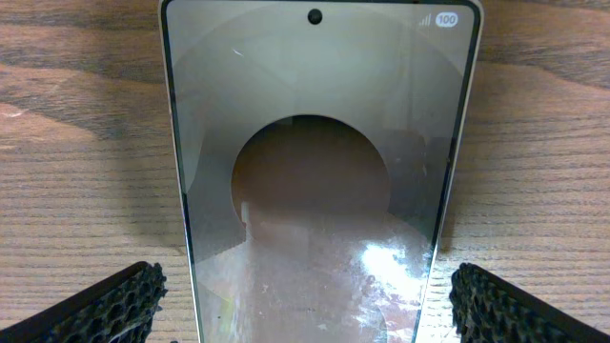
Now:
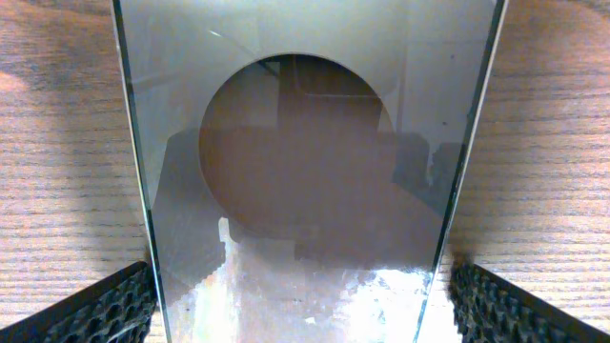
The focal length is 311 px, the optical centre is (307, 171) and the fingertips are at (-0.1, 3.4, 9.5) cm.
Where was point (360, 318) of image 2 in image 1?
[365, 325]
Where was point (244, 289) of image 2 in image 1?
[266, 299]
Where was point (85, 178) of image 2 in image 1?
[136, 208]
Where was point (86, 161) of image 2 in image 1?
[137, 194]
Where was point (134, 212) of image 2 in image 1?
[175, 236]
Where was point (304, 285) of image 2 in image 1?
[317, 297]
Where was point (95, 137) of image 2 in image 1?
[146, 175]
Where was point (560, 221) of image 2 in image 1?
[537, 240]
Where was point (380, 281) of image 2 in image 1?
[381, 293]
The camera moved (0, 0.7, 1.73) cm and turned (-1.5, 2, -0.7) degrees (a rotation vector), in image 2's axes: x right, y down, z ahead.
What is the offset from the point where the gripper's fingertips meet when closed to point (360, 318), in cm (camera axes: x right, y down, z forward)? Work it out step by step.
Same point in image 1: (365, 325)
Lens distortion: small
Corrected for the turn = (365, 325) rotated by (1.5, -2, 0.7) degrees = (351, 315)
Parallax in x = 351 - 360 = -9 px, too small to triangulate
Estimated depth: about 10.0 cm
Right of the camera = (x - centre x) * depth / focal length = (360 - 307) * 10.0 / 311 = 1.7 cm
Down from the camera = (y - centre y) * depth / focal length = (318 - 171) * 10.0 / 311 = 4.7 cm
From the fingertips = (right, down, depth) - fingertips = (1.7, 4.7, 10.0) - (-0.1, 3.4, 9.5) = (1.8, 1.3, 0.5) cm
Between the fingers? maybe
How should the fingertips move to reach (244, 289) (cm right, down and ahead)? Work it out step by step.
Same point in image 1: (266, 299)
Lens distortion: small
Corrected for the turn = (266, 299) rotated by (1.5, -2, 0.7) degrees = (254, 290)
Parallax in x = 254 - 244 = 10 px
Pixels from centre = 254 - 307 = -53 px
Depth = (focal length * move right - pixels from centre * move ahead) / parallax = (311 * 0 - (-53) * 1.73) / 10 = (0 - (-91.69)) / 10 = 91.69 / 10 = 9.2 cm
Right of the camera = (x - centre x) * depth / focal length = (244 - 307) * 9.2 / 311 = -1.9 cm
Down from the camera = (y - centre y) * depth / focal length = (289 - 171) * 9.2 / 311 = 3.5 cm
From the fingertips = (right, down, depth) - fingertips = (-1.9, 3.5, 9.2) - (-0.1, 3.4, 9.5) = (-1.8, 0.1, -0.3) cm
Between the fingers? yes
